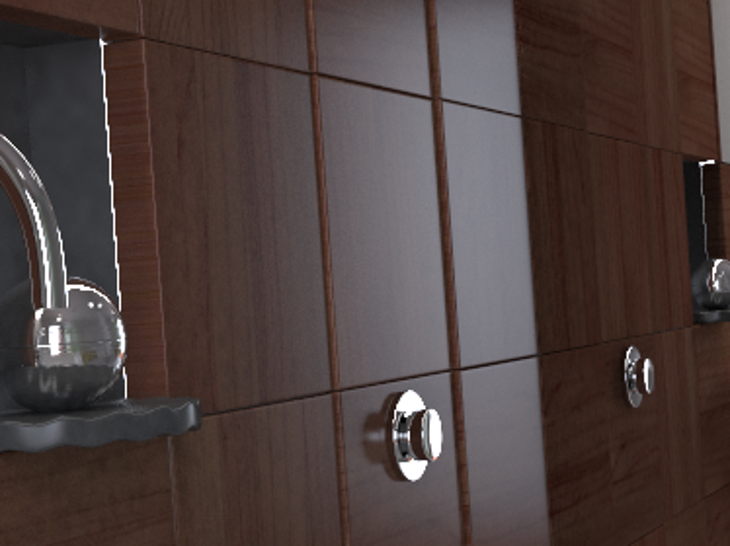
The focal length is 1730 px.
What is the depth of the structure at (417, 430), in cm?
187.2
